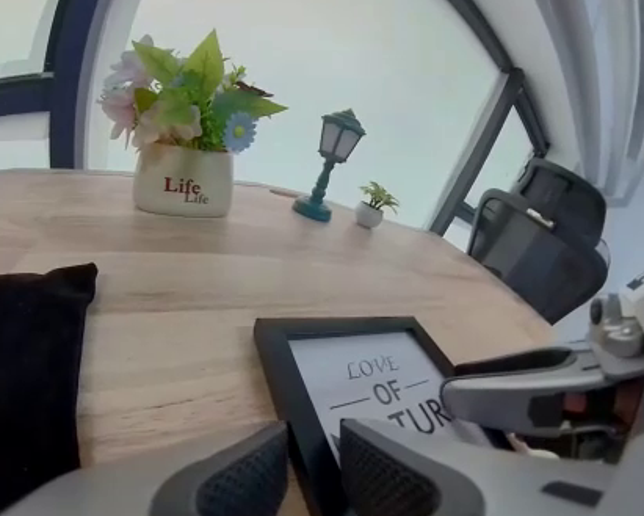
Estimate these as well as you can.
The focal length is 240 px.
The depth at point (x=484, y=118) is 106.0 centimeters.
From the look of it, point (x=505, y=323) is 36.0 centimeters from the camera.
The 3D distance between point (x=491, y=345) and point (x=279, y=181) comes to 79.7 centimeters.
Point (x=491, y=345) appears at a camera distance of 25.9 centimeters.
